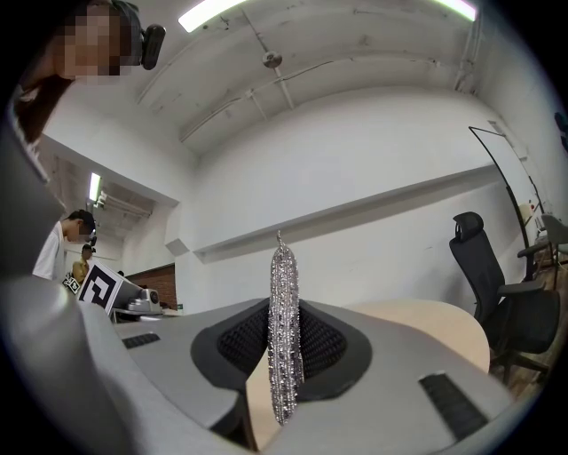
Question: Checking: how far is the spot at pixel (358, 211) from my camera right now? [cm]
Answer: About 100.4 cm.

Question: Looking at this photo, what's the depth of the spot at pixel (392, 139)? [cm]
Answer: I'd estimate 86.7 cm.

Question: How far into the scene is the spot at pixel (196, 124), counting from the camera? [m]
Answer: I'd estimate 1.459 m.

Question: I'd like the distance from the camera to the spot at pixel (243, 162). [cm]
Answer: 146.3 cm or so.

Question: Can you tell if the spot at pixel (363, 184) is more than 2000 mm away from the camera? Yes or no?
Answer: no

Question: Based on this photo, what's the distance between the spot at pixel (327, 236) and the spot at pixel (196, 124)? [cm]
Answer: Straight line: 233.4 cm.

